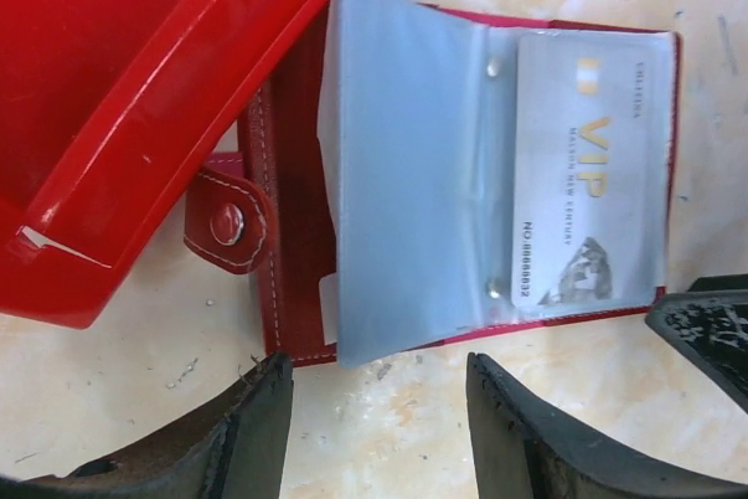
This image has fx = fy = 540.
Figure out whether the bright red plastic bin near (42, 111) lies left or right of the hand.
left
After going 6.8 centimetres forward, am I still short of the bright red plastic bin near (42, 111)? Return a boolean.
false
